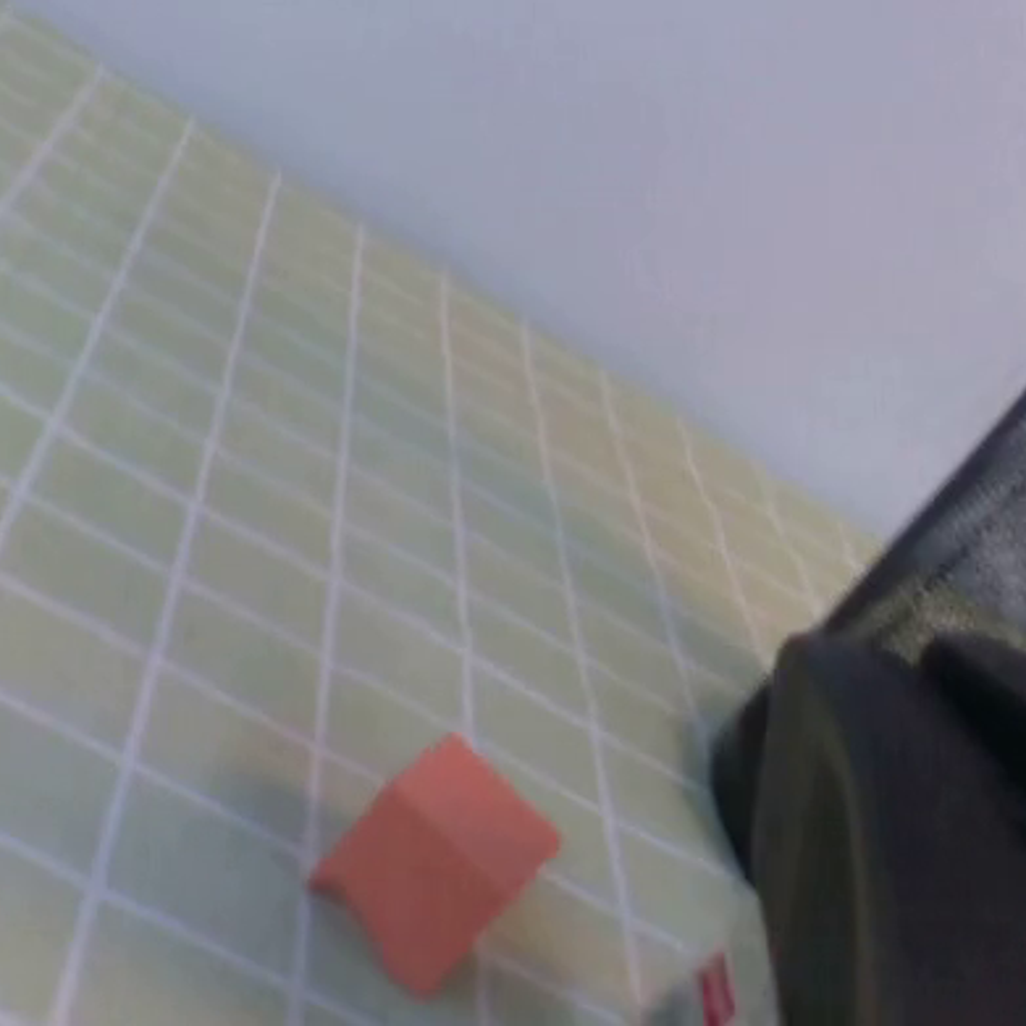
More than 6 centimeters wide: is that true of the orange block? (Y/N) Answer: N
